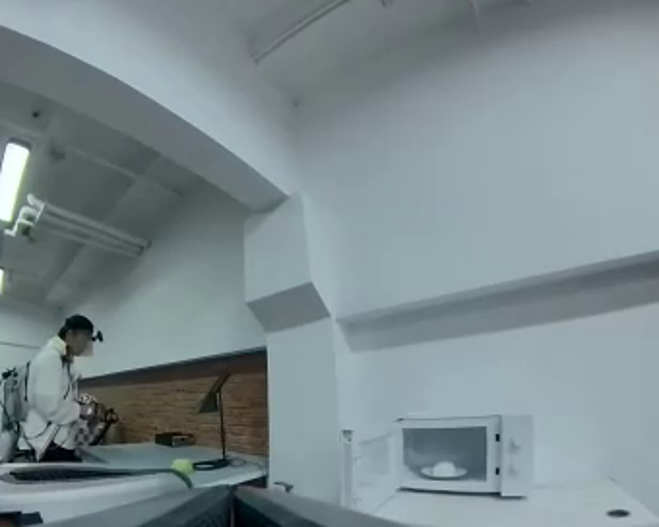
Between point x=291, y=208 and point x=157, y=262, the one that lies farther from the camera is point x=157, y=262.
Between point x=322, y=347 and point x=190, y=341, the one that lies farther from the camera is point x=190, y=341.
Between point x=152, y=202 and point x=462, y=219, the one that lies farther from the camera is point x=152, y=202.
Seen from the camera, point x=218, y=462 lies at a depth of 1.18 m.
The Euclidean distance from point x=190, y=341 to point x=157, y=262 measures 1.13 m.
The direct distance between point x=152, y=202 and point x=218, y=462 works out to 2.71 m.
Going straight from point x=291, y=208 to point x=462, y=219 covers 0.81 m.
